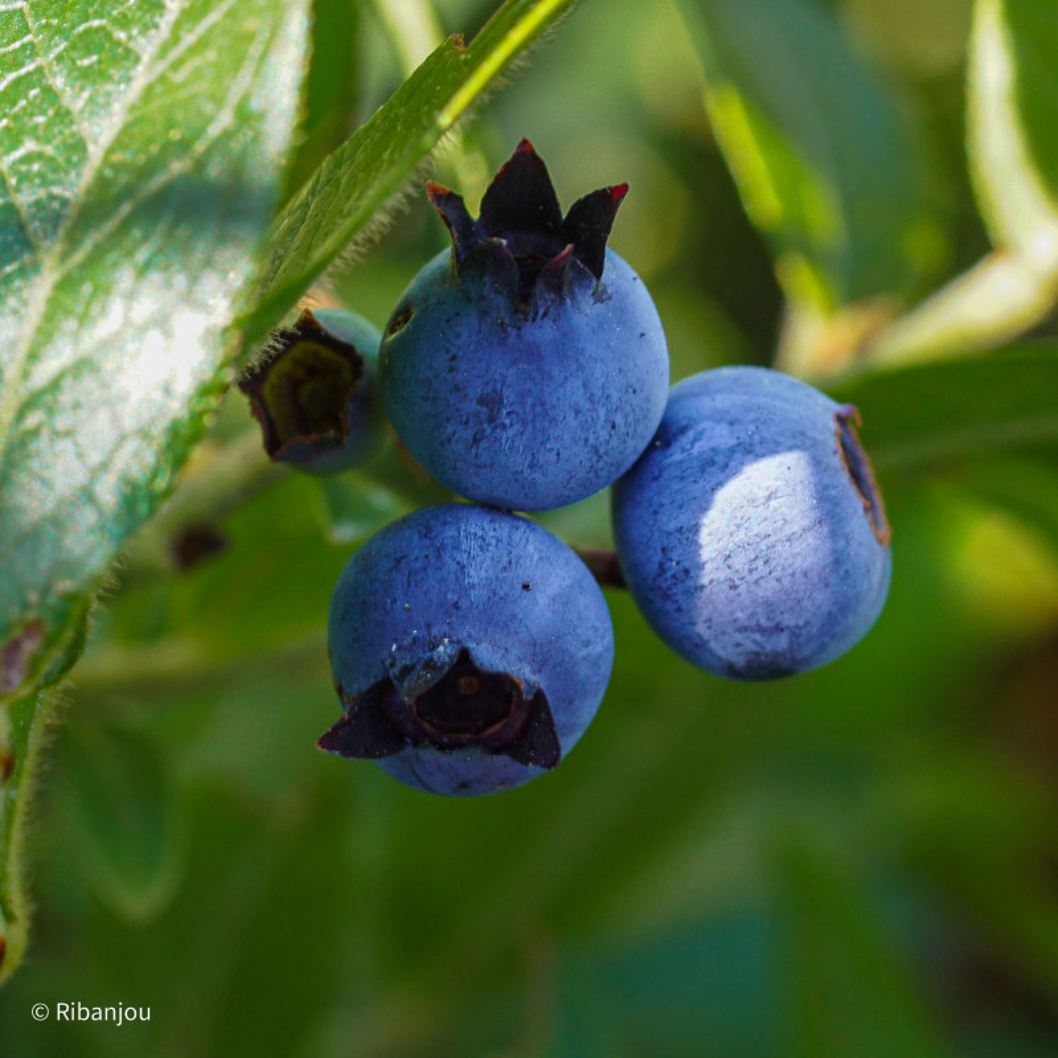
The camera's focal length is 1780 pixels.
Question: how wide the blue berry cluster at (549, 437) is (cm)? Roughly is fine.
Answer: approx. 2 centimeters

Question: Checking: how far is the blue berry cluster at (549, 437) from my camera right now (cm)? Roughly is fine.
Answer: approx. 7 centimeters

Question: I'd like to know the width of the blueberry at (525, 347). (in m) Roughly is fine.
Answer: approx. 0.01 meters

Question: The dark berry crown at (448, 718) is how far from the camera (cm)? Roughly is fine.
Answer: approx. 7 centimeters

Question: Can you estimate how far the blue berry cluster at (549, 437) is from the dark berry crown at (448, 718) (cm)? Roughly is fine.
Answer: approx. 1 centimeter

